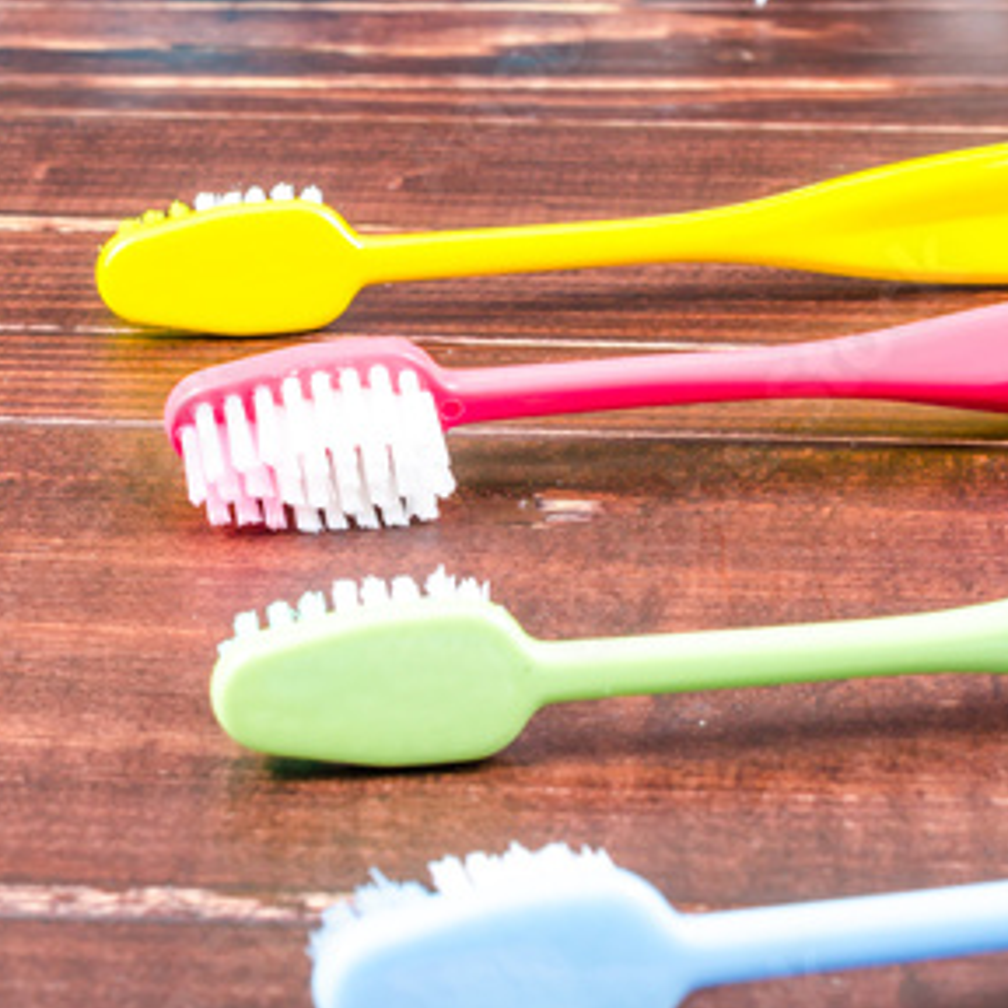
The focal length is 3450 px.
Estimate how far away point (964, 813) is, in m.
0.356
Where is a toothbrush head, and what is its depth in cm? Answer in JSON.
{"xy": [502, 964], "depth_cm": 32.5}
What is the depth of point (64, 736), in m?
0.367
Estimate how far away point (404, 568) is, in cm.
39.1
